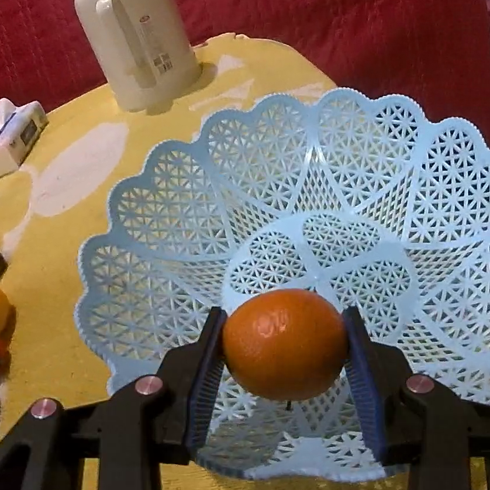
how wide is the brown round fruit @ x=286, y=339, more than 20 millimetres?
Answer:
Yes
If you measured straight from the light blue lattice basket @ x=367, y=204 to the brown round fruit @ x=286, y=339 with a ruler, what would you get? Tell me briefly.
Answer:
My estimate is 139 millimetres.
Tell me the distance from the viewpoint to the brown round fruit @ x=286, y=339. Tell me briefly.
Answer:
97 millimetres.
